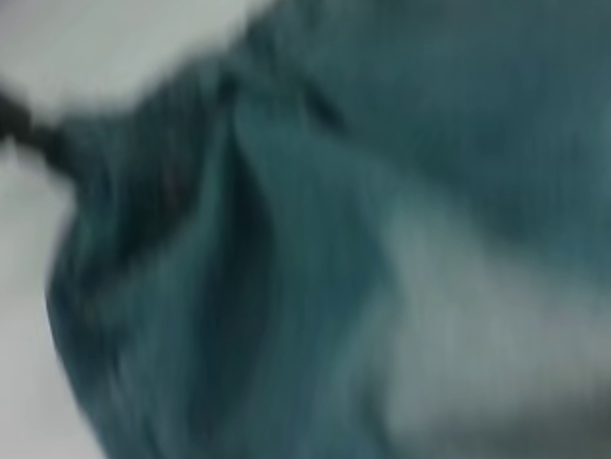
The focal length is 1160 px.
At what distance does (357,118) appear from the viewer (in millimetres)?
491

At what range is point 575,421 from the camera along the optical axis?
355mm

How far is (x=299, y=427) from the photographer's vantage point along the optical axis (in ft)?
1.354

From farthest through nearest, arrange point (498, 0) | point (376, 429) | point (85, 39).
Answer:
point (85, 39) > point (498, 0) > point (376, 429)

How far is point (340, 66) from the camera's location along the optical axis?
512 millimetres

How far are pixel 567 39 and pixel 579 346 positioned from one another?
5.72 inches

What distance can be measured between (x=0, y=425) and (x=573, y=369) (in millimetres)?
266

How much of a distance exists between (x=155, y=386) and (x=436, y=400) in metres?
0.134

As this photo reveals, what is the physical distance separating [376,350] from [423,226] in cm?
4.9

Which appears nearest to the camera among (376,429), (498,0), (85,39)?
(376,429)

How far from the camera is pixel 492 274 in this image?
398 millimetres

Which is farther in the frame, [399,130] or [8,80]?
[8,80]

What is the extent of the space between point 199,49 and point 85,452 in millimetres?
268

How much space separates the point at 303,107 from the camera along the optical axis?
50.9 centimetres

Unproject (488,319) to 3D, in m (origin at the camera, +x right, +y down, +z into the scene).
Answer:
(0.059, 0.029, 0.388)

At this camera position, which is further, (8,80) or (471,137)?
(8,80)

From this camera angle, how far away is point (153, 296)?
1.652 ft

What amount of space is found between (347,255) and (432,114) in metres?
0.071

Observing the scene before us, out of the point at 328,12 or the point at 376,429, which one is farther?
the point at 328,12

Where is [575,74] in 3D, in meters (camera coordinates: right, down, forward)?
(0.103, -0.059, 0.451)

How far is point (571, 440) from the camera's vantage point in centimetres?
35.3

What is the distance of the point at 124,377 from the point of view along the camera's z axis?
1.576 ft

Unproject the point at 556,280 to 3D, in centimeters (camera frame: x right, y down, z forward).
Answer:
(8.1, 1.6, 38.8)
